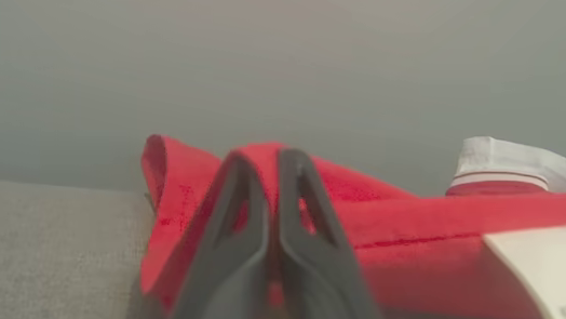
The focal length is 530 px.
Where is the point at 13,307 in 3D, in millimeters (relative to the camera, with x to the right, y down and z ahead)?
(-107, 59, 219)

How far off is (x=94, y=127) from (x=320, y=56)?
0.240 metres

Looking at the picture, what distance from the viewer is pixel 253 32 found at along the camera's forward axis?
511 mm

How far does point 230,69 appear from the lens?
53.3 cm

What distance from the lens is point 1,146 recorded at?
527 millimetres

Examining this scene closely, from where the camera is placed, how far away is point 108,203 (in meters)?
0.284

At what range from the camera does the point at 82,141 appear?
54.7cm

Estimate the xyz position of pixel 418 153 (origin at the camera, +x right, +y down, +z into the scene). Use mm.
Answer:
(167, -7, 672)

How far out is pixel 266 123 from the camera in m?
0.589

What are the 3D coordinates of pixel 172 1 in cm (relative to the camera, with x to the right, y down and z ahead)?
(-10.0, -14.1, 47.0)

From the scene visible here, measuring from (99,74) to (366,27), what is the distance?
0.266 meters

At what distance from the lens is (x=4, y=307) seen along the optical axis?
21.7cm

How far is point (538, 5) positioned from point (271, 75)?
0.300m

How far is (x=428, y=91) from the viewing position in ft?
1.999

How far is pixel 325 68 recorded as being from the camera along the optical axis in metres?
0.558
